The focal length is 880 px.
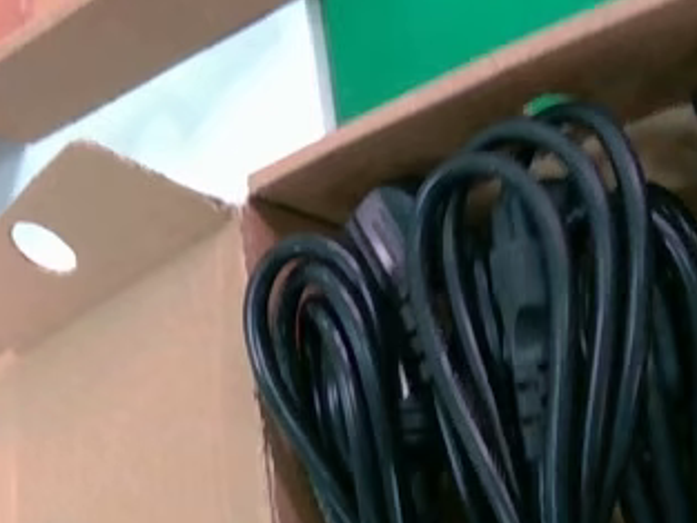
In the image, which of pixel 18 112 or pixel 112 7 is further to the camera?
pixel 18 112

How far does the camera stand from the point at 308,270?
24.4 centimetres

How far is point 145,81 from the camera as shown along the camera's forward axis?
37.2 centimetres

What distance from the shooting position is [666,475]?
0.191m

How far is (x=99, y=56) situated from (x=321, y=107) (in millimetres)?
100

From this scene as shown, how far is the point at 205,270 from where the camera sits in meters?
0.282

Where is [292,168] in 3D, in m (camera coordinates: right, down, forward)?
(-0.015, -0.027, 0.256)

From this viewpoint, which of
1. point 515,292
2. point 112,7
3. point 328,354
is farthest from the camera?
point 112,7

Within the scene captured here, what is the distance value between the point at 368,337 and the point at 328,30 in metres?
0.136

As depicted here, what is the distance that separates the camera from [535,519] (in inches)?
8.06

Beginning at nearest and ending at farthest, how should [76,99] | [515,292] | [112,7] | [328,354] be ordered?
[515,292] < [328,354] < [112,7] < [76,99]

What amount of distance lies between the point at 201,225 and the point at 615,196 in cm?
13.4

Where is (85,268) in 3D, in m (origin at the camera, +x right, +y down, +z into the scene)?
(-0.090, 0.002, 0.314)

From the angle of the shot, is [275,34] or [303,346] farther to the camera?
[275,34]

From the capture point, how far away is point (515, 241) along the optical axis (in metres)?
0.217

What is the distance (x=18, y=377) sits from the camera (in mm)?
366

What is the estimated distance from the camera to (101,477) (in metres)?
0.316

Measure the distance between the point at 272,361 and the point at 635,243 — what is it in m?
0.107

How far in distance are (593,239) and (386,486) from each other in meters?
0.086

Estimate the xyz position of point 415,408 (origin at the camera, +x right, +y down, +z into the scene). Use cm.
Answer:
(1.8, 4.0, 23.6)

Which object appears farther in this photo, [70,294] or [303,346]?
[70,294]

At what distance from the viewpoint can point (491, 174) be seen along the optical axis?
21.5 centimetres

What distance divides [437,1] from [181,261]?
0.121 meters
